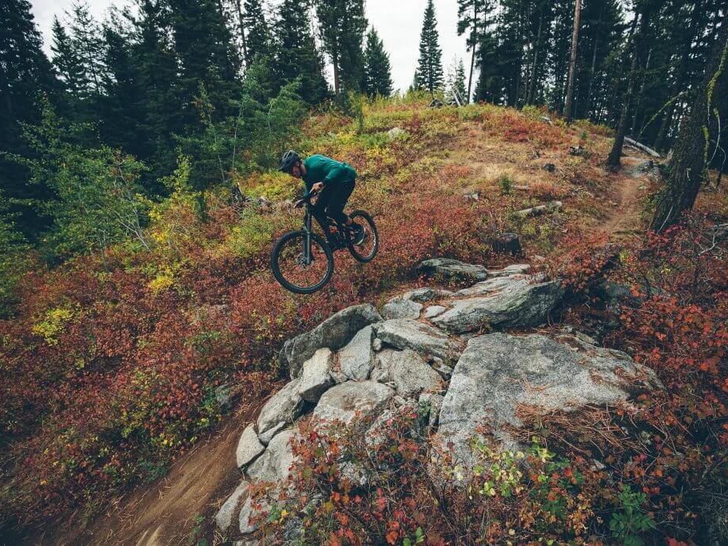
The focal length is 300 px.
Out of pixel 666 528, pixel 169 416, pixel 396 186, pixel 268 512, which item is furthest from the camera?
pixel 396 186

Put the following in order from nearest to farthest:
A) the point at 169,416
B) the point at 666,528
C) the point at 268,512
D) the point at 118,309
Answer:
1. the point at 666,528
2. the point at 268,512
3. the point at 169,416
4. the point at 118,309

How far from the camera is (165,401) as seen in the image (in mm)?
6748

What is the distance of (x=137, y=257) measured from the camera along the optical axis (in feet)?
42.8

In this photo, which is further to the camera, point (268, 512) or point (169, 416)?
point (169, 416)

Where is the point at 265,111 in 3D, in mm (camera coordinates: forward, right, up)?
(21136, -6600, 11026)

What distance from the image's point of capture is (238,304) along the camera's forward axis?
8.26 meters

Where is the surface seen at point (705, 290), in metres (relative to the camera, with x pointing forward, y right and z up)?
(4.72, 5.69, -0.29)

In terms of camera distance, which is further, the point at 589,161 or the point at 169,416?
the point at 589,161

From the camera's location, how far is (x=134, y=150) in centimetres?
2535

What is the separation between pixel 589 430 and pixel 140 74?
3579 cm

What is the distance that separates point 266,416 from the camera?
571cm

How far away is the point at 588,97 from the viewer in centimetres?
3814

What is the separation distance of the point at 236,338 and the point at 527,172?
13463 mm

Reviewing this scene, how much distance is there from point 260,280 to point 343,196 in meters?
4.44

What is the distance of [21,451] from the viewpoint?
744 centimetres

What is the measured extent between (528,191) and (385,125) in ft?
34.5

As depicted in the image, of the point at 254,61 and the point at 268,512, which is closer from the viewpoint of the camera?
the point at 268,512

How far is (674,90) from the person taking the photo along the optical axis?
20.0 m

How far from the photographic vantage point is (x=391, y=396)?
473 cm

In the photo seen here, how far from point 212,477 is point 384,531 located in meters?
3.63

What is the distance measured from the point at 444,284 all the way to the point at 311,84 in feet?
86.4

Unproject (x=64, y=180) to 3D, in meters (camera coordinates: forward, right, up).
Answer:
(12.01, -11.13, 3.47)
